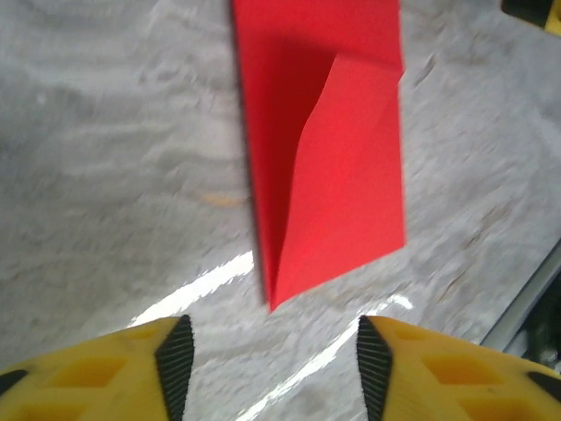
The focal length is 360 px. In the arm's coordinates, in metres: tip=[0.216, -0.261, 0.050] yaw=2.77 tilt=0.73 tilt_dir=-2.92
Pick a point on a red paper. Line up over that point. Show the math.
Red paper: at (319, 42)
Going straight down, the gripper lands at: (205, 294)
Offset right in the picture ≈ 0.049 m
Offset up in the picture ≈ 0.094 m
Picture right, in the arm's axes = (cos(yaw), sin(yaw)) = (cos(2.77), sin(2.77)) = (-0.932, 0.363)
Picture up, in the arm's axes = (-sin(yaw), cos(yaw)) = (-0.363, -0.932)
Move = offset right × picture right + offset up × picture up = 0.049 × (-0.932, 0.363) + 0.094 × (-0.363, -0.932) = (-0.080, -0.070) m
Target = tip + move = (0.216, -0.261) + (-0.080, -0.070) = (0.136, -0.331) m
Length of the move = √((-0.080)² + (-0.070)²) = 0.106 m
Already lined up (within 0.02 m)? 0.106 ≥ 0.02, so no
